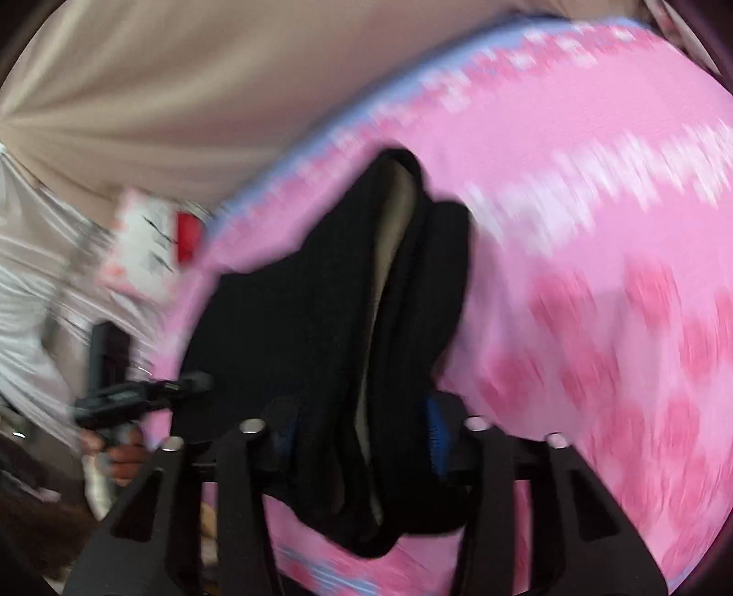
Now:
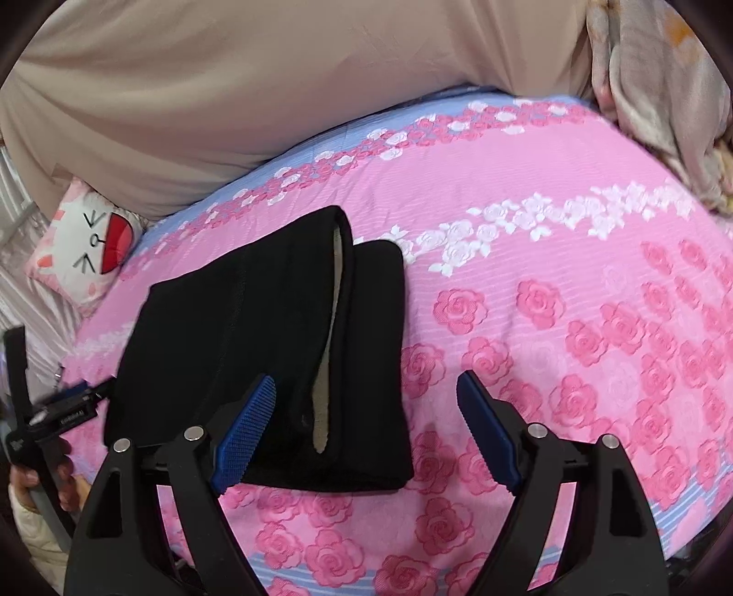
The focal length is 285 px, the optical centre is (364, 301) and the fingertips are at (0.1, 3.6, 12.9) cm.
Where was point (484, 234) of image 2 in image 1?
[583, 197]
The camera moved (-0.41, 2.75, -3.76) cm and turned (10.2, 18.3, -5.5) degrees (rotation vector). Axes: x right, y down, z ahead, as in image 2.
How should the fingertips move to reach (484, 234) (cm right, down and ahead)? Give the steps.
Match in image 1: (583, 197)
Lens distortion: too large to triangulate
Estimated depth ≈ 22.1 cm
Right of the camera ≈ 10.1 cm
Down from the camera ≈ -5.7 cm
Offset = (right, down, depth) − fingertips = (10.1, -5.7, 22.1) − (0.1, 3.6, 12.9) = (10.0, -9.3, 9.2) cm
Between the fingers? no
